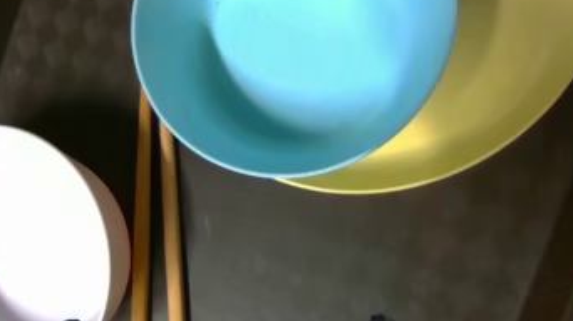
depth to pixel [371, 50]:
23.7cm.
Euclidean distance pixel [289, 29] to pixel [278, 67]:
1.8cm.
pixel [371, 50] → pixel [389, 305] length:
10.9cm.
d(pixel [424, 147], pixel [37, 253]):
19.3cm.
pixel [389, 305] camera distance:
23.9cm.
pixel [141, 161] z-depth:
25.6cm.
distance camera to pixel [278, 67]:
24.4cm.
depth to pixel [289, 29]:
24.4cm.
